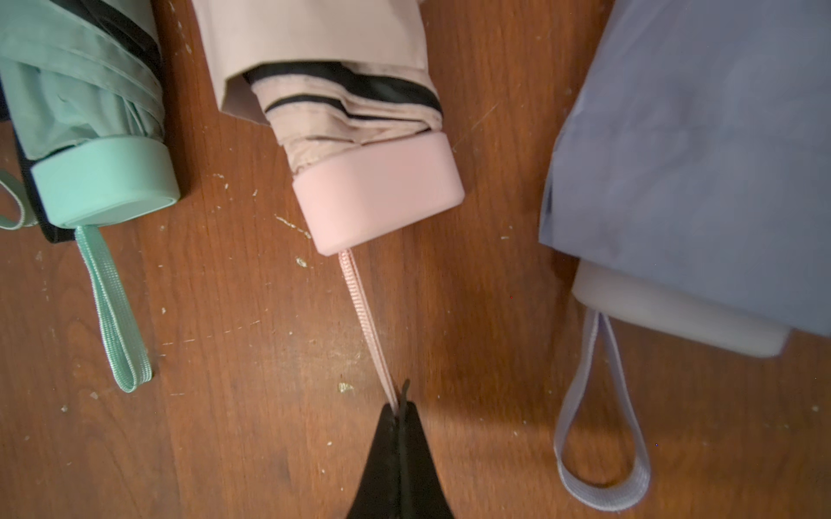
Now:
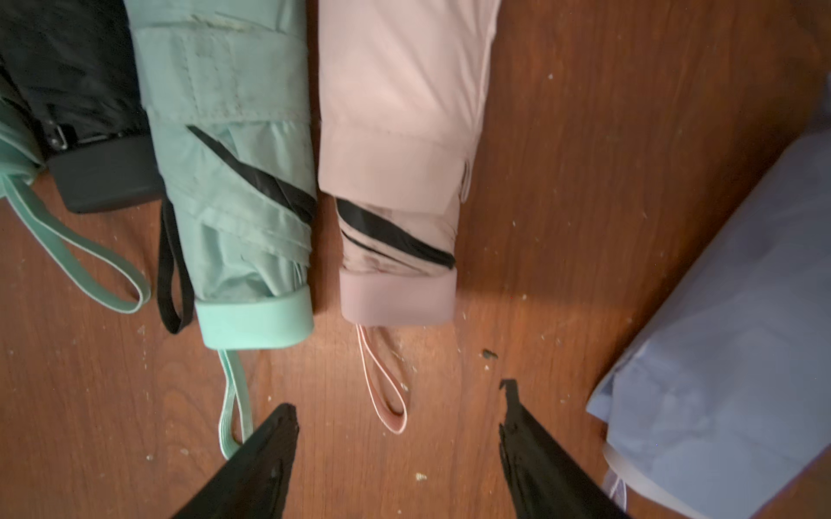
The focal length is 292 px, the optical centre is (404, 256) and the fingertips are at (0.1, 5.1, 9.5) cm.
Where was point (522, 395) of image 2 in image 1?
[447, 241]
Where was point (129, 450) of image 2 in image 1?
[46, 403]
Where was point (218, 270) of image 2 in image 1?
[48, 126]
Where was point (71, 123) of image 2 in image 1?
out of view
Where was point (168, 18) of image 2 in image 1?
out of view
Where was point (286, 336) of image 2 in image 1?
[128, 184]
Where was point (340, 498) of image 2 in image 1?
[258, 433]
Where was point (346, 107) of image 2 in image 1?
out of view
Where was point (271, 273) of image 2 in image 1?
[93, 111]
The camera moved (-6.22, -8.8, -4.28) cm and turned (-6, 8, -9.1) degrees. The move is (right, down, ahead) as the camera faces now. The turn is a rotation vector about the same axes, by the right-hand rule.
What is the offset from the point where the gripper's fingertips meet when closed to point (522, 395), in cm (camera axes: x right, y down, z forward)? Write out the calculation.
Same point in image 1: (447, 241)
Lens distortion: small
Without the rotation = (447, 241) rotated by (6, -8, 9.1) degrees = (411, 214)
Disparity in y = 214 − 395 = -181 px
Pixels from centre = 214 − 256 = -42 px
Depth = (focal length × move down − pixels from centre × move ahead) ÷ disparity = (292 × (-8.8) − (-42) × (-4.28)) ÷ (-181) = (-2569.6 − 179.76) ÷ (-181) = -2749.36 ÷ (-181) = 15.2 cm
Right of the camera ≈ 6.2 cm
Down from the camera ≈ 6.8 cm
From the fingertips = (right, down, depth) − fingertips = (6.2, 6.8, 15.2) − (0.1, 5.1, 9.5) = (6.1, 1.7, 5.7) cm
Would closing now pinch that exact spot? no
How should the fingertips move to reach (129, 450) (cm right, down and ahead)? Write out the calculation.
Same point in image 1: (46, 403)
Lens distortion: small
Without the rotation = (46, 403) rotated by (6, -8, 9.1) degrees = (-80, 323)
Disparity in x = -80 − 129 = -209 px
Pixels from centre = -80 − 404 = -484 px
Depth = (focal length × move right − pixels from centre × move ahead) ÷ disparity = (292 × (-6.22) − (-484) × (-4.28)) ÷ (-209) = (-1816.24 − 2071.52) ÷ (-209) = -3887.76 ÷ (-209) = 18.6 cm
Right of the camera ≈ -17.6 cm
Down from the camera ≈ 11.6 cm
From the fingertips = (right, down, depth) − fingertips = (-17.6, 11.6, 18.6) − (0.1, 5.1, 9.5) = (-17.7, 6.5, 9.1) cm
Would closing now pinch that exact spot? no
